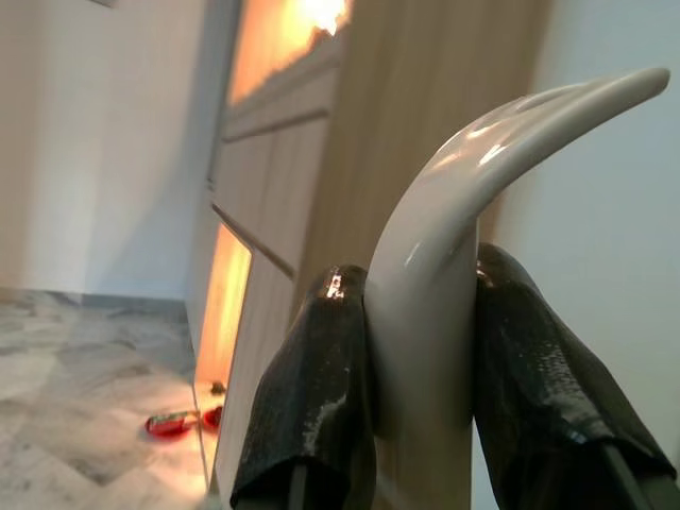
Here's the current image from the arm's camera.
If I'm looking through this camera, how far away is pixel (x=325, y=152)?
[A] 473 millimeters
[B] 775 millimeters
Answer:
B
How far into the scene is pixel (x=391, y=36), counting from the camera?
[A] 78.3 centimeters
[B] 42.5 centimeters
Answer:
A
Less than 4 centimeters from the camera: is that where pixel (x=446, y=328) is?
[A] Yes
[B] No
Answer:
B
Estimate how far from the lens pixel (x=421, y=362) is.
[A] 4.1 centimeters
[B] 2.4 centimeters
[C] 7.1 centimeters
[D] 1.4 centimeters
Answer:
C
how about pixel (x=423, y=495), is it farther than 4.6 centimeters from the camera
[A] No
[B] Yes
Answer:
B
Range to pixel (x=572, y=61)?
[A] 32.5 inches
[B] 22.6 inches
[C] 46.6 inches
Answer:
A
